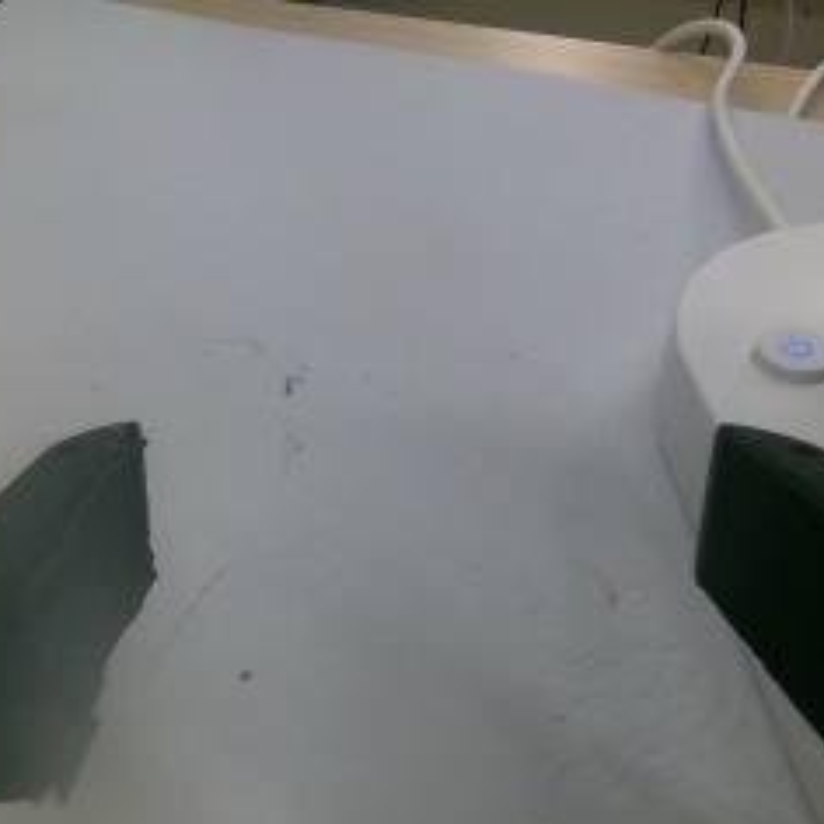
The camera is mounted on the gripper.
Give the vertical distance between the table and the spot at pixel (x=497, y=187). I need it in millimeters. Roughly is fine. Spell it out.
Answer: zero millimetres
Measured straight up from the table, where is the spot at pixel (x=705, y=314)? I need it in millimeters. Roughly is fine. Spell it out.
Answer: thirty millimetres
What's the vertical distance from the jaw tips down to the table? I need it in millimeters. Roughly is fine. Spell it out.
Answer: fifty-eight millimetres
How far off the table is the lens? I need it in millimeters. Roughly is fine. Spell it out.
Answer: one hundred forty-two millimetres
